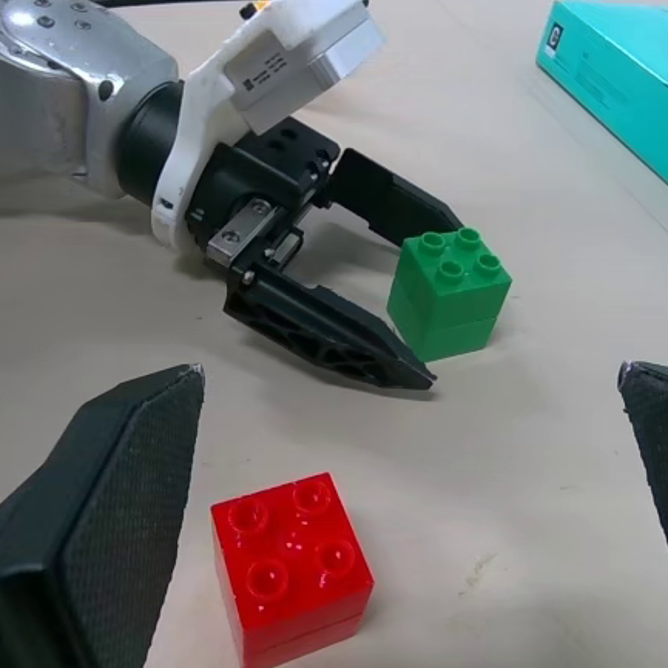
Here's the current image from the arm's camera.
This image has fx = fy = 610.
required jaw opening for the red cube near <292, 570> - 0.031m
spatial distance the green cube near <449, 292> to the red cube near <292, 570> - 0.105m
